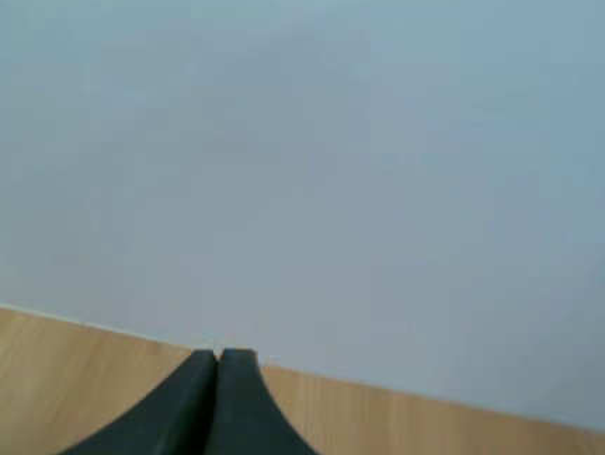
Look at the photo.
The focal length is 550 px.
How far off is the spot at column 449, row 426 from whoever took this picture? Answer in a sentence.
The camera sees the spot at column 449, row 426 at a depth of 470mm.
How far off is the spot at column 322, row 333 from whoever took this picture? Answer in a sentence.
The camera sees the spot at column 322, row 333 at a depth of 466mm.
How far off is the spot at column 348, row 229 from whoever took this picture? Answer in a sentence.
The camera sees the spot at column 348, row 229 at a depth of 410mm.
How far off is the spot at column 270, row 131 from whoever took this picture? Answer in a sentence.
The camera sees the spot at column 270, row 131 at a depth of 374mm.
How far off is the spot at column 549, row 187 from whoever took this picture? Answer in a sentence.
The camera sees the spot at column 549, row 187 at a depth of 376mm.
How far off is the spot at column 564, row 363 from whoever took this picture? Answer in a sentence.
The camera sees the spot at column 564, row 363 at a depth of 456mm.
